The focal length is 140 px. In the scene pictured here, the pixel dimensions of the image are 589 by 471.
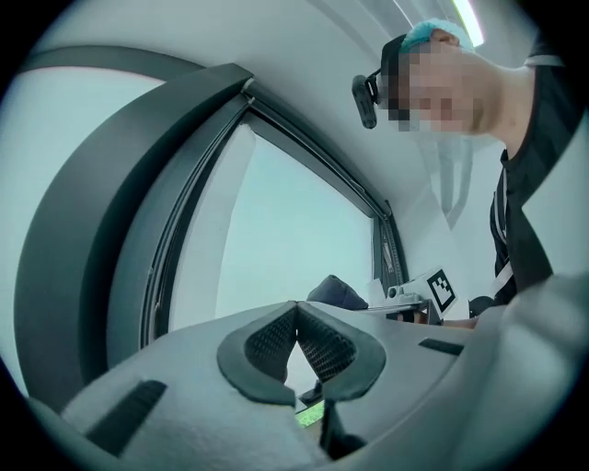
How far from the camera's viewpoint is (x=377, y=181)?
60.1 centimetres

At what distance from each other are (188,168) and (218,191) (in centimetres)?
15.0

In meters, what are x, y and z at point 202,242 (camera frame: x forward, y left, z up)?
(0.234, 0.173, -0.015)

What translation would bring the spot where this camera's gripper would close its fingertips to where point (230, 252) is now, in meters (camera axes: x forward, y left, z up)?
(0.155, 0.136, 0.017)

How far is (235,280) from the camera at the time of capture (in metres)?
0.261

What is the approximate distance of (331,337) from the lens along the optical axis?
6.7 cm

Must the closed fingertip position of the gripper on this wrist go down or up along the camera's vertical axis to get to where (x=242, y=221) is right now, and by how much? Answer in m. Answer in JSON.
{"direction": "up", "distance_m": 0.083}

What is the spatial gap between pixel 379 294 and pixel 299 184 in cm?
60.8

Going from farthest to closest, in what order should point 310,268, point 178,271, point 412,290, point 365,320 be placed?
point 310,268 > point 178,271 > point 412,290 > point 365,320

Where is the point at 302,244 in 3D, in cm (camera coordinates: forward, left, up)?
(38.9, -2.4, -2.7)

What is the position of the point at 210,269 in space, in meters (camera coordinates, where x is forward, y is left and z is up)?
(0.235, 0.157, -0.067)

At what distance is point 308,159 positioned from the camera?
1.408ft

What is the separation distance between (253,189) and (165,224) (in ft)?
0.783

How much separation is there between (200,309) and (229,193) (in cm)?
24.1

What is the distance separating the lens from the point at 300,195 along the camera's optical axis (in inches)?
16.53

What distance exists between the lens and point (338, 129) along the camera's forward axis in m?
0.404

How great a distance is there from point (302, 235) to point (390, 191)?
612 mm

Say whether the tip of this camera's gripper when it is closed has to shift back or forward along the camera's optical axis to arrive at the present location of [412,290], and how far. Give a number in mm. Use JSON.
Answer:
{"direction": "forward", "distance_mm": 54}

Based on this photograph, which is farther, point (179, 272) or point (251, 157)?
point (251, 157)

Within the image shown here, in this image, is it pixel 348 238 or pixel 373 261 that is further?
pixel 373 261

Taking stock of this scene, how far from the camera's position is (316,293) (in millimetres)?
181

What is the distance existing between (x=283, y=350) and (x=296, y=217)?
0.339 meters

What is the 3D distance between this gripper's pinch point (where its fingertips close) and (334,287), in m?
0.082

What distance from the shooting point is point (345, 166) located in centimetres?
42.4

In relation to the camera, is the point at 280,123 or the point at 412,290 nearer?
the point at 412,290

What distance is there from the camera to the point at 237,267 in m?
0.270

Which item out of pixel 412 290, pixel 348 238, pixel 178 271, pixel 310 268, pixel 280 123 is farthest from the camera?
pixel 348 238
